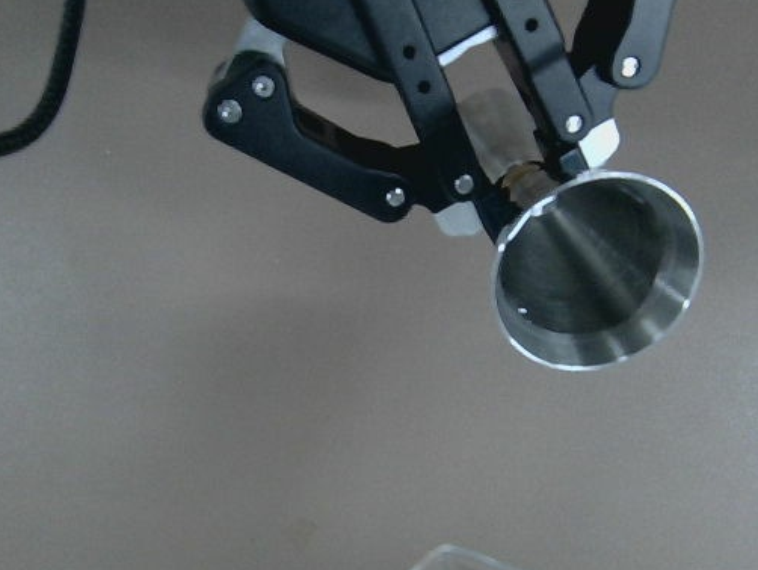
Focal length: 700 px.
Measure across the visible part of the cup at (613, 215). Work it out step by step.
True size: about 4.0 cm
Edge pixels: (499, 237), (686, 202)
Apparent size = sqrt((686 - 499)^2 + (237 - 202)^2) = 190 px
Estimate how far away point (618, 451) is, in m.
0.385
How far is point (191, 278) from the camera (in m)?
0.363
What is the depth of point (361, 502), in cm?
39.5
